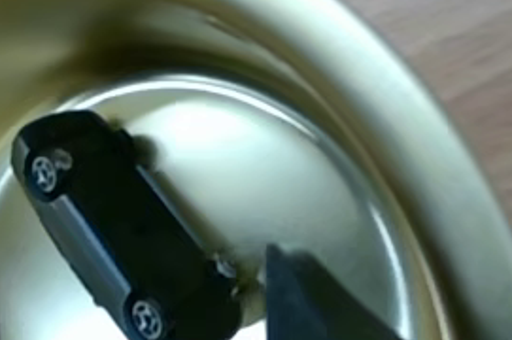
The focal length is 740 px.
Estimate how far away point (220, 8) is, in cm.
11.3
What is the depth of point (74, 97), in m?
0.183
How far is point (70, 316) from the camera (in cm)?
18.6
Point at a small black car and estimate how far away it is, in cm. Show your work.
Pixel: (121, 237)
Opposite edges: (76, 274), (170, 200)
Size in pixels = √((170 − 76)² + (274 − 200)²) = 120 px
True size ≈ 2.7 cm
Depth = focal length × true size ÷ size in pixels = 740 × 2.7 ÷ 120 = 16.7 cm
